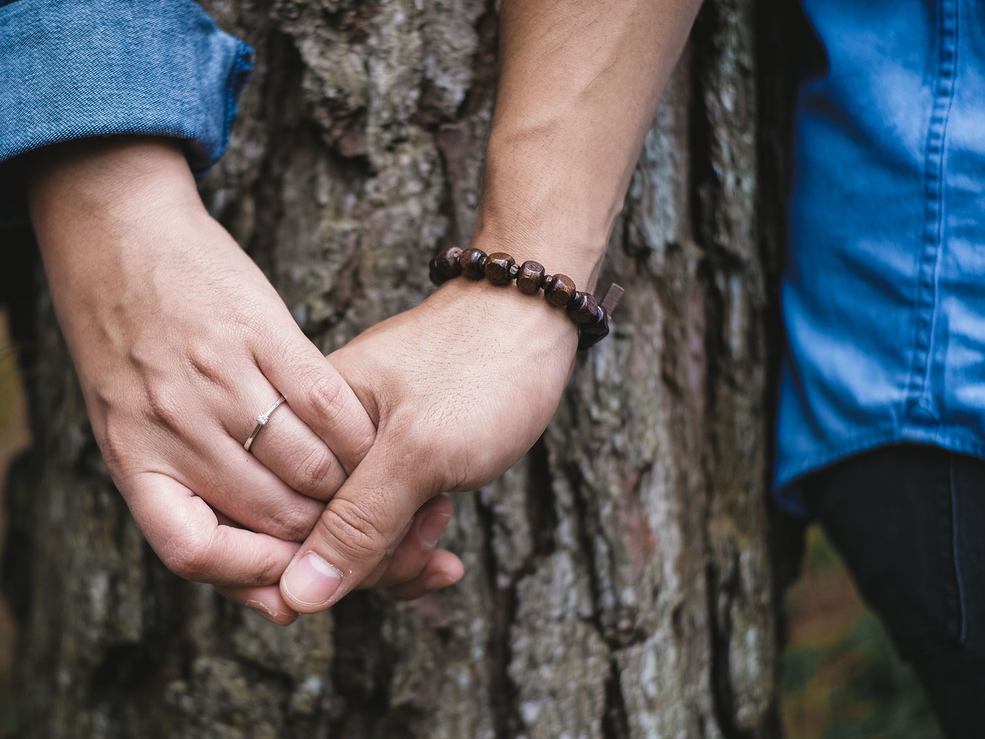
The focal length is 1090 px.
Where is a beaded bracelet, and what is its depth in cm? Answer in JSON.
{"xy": [530, 286], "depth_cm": 37.5}
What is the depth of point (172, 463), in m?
0.374
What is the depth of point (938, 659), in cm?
42.6
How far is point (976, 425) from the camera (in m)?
0.394
